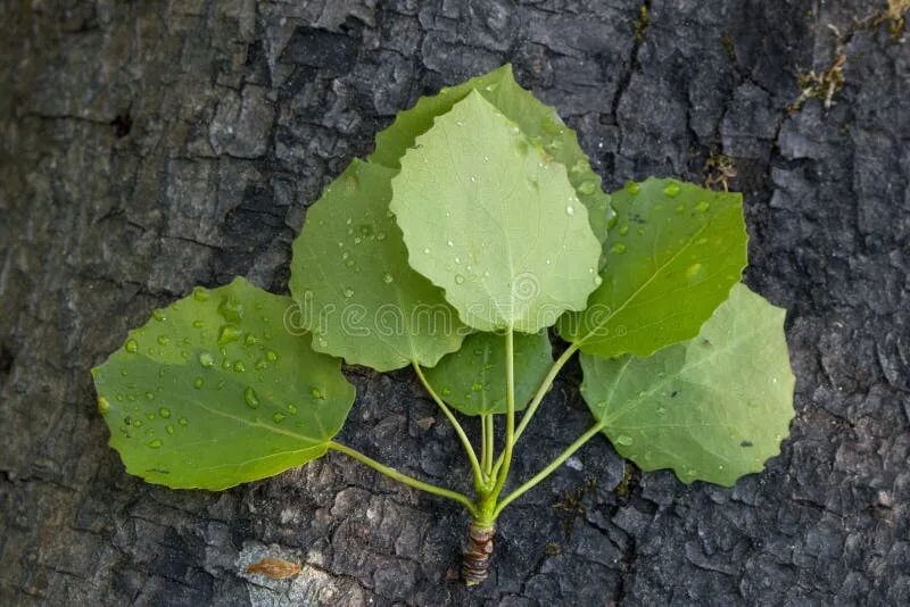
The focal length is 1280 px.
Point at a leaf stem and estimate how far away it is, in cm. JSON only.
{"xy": [509, 415], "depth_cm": 26.4}
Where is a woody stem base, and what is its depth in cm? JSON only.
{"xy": [478, 554], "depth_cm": 26.7}
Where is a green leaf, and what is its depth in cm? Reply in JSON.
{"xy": [220, 392], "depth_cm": 26.8}
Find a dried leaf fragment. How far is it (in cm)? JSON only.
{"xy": [274, 568], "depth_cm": 27.1}
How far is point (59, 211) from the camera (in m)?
0.31
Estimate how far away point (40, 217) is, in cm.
31.5
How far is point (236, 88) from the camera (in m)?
0.30
